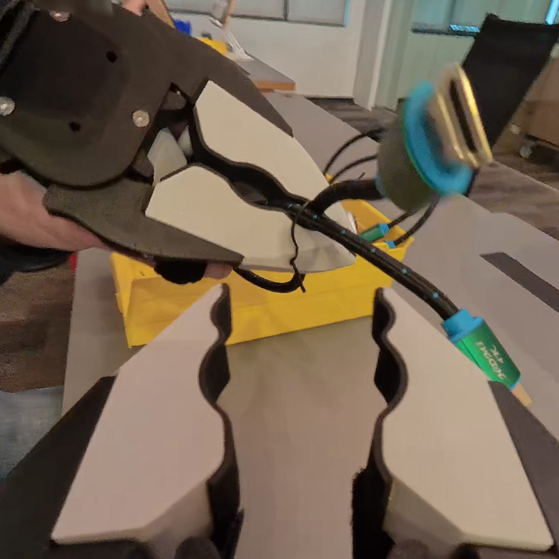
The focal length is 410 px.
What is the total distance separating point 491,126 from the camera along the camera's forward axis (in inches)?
42.85

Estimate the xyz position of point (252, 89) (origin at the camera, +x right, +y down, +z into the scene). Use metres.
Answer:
(-0.010, -0.077, 0.185)

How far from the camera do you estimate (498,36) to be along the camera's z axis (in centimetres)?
122.2

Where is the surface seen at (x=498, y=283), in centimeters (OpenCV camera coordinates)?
(31.2, 0.9, 56.8)

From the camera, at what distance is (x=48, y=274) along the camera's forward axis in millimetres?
1808

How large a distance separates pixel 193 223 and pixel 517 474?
136 mm

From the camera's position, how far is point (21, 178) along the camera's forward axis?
185 mm

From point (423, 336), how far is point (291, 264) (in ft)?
0.276

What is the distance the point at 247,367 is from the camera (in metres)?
0.404

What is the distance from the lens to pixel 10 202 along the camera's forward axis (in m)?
0.192

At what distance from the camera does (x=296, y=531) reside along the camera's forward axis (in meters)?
0.265

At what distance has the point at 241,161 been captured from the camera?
0.582 feet

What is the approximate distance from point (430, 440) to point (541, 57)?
4.030 feet

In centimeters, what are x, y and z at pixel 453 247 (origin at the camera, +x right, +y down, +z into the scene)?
(28.1, -4.6, 65.6)

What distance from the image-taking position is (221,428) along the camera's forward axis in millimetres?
77
